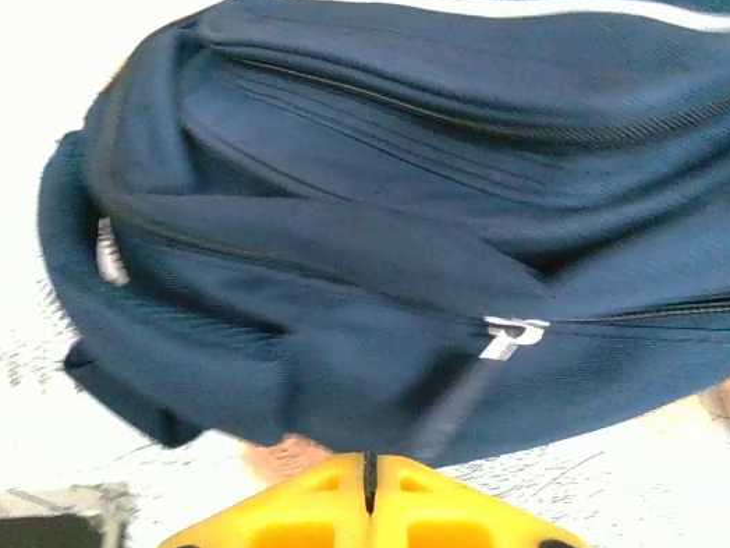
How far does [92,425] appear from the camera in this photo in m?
0.207

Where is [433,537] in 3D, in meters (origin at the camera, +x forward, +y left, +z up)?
(0.072, -0.009, -0.035)

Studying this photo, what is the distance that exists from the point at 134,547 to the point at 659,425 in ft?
0.663

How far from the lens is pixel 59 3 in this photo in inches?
14.09

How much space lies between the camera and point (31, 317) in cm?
23.2

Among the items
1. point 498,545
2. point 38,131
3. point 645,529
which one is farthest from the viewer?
point 38,131

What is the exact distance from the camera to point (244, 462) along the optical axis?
20.1 centimetres

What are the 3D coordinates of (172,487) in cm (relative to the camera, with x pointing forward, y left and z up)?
(19.6, 7.1, -7.8)

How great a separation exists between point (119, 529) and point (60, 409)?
0.056m

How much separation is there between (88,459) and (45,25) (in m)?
0.288

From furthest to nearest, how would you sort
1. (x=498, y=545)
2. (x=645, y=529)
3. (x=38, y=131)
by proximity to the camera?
(x=38, y=131), (x=645, y=529), (x=498, y=545)

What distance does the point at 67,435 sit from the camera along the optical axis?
0.204 metres

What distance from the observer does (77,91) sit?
311 millimetres

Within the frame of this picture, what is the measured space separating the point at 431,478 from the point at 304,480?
1.9 cm

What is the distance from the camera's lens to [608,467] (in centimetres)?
20.4

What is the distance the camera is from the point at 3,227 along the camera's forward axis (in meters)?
0.257

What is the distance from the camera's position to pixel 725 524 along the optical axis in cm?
19.4

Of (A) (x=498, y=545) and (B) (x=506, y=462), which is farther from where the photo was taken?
(B) (x=506, y=462)

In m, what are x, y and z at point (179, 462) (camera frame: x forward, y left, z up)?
(0.200, 0.070, -0.070)

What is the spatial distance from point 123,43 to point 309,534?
0.348 meters

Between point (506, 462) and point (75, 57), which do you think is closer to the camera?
point (506, 462)

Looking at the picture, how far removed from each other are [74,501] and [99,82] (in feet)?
0.771

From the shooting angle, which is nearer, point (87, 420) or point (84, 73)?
point (87, 420)
